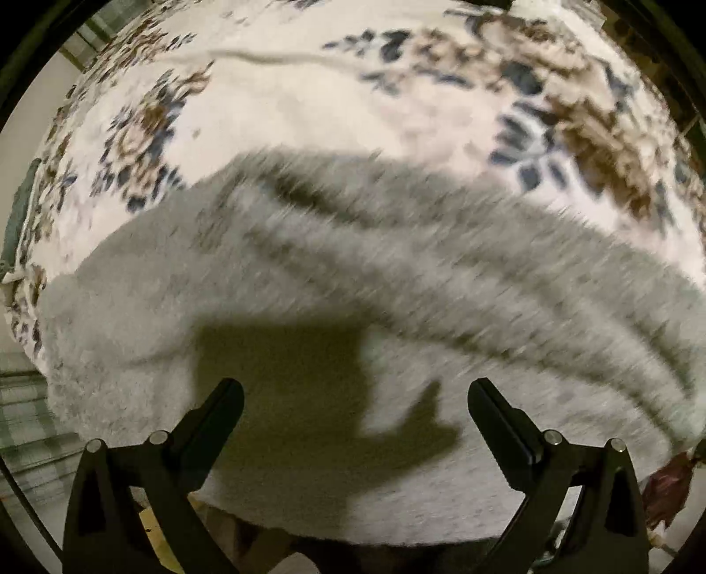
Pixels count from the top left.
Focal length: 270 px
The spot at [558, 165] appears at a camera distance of 0.116 metres.
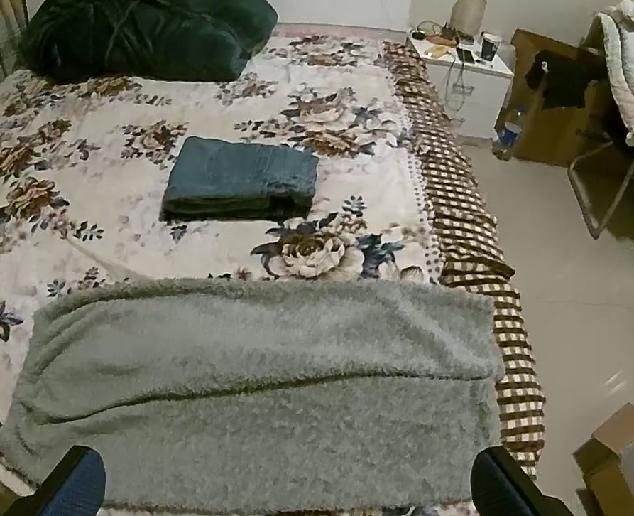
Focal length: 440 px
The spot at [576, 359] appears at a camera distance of 1.284 metres.
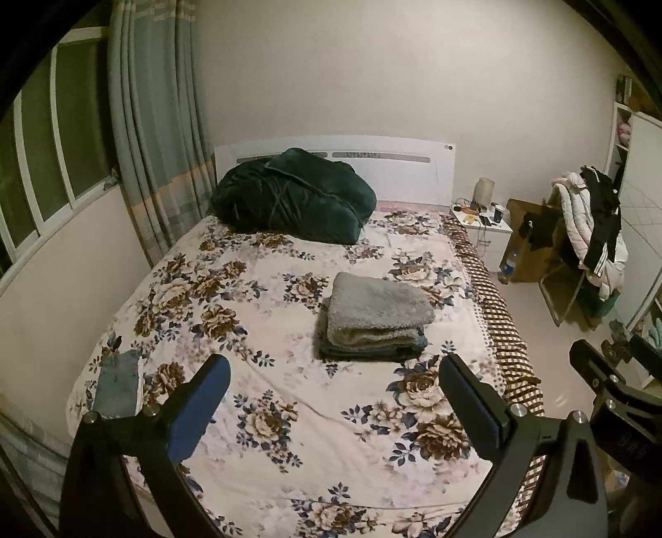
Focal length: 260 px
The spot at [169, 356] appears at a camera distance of 0.712 metres.
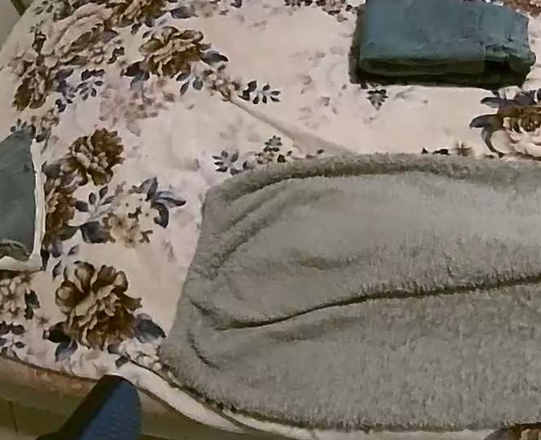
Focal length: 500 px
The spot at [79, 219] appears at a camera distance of 0.844 metres.
